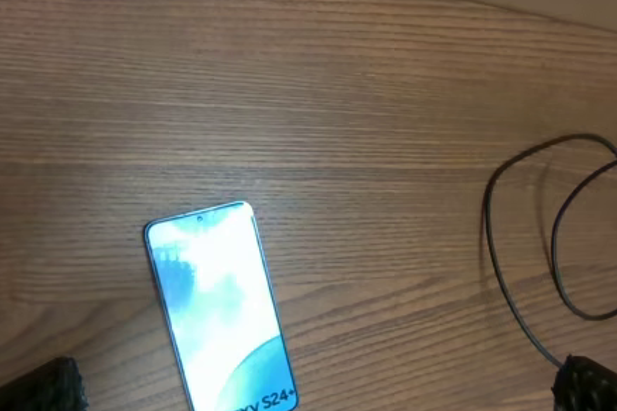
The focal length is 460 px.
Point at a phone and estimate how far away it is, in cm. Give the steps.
Pixel: (206, 251)
Endpoints: (170, 335), (275, 309)
Apparent size = sqrt((275 - 170)**2 + (335 - 309)**2) = 108 px
Real size ~ 7.4 cm
Depth = focal length * real size / apparent size = 460 * 7.4 / 108 = 31.5 cm
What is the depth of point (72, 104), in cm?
29.5
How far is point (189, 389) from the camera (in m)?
0.308
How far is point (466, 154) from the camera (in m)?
0.416
